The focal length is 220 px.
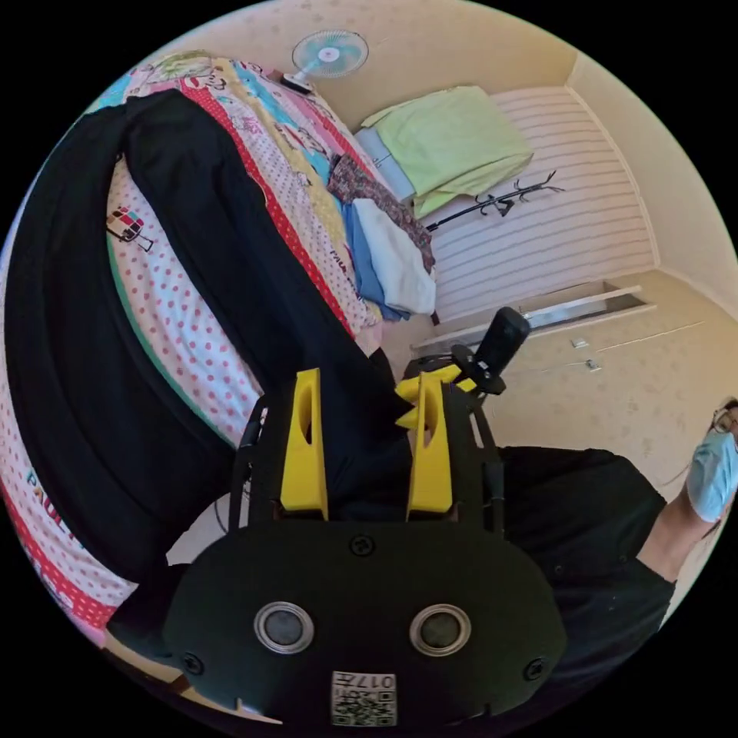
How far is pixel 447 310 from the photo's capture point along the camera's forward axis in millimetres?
2357

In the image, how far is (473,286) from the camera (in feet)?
6.619

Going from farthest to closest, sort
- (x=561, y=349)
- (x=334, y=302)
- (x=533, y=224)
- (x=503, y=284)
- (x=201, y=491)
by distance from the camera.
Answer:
(x=503, y=284) → (x=533, y=224) → (x=561, y=349) → (x=334, y=302) → (x=201, y=491)

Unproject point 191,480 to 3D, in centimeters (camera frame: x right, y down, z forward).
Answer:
(-18.6, 10.7, 16.1)

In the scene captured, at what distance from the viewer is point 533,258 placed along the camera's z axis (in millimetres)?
1523

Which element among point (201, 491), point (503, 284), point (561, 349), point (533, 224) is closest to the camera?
point (201, 491)

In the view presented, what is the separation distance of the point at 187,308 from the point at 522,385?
123.4cm

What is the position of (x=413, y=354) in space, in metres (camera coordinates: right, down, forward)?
(0.362, -0.199, 1.910)

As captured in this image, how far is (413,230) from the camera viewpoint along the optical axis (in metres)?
0.715

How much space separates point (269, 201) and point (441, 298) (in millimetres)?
2282

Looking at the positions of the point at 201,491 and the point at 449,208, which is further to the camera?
the point at 449,208

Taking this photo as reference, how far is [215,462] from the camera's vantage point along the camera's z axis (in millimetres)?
183

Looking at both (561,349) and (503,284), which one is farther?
(503,284)

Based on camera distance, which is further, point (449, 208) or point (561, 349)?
point (449, 208)

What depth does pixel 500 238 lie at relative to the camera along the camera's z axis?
156.5cm

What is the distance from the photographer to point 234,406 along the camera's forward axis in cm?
21.1

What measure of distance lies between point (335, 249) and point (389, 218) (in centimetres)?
25.6

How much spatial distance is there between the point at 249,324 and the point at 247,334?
12 mm

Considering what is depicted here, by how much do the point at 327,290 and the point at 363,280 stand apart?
0.118 meters

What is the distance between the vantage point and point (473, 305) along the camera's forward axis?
2.146 m

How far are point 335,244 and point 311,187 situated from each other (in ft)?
0.604

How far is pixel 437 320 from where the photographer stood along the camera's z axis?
2.500 metres

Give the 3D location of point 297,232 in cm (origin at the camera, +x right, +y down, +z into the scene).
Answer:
(-14.5, -28.0, 35.2)
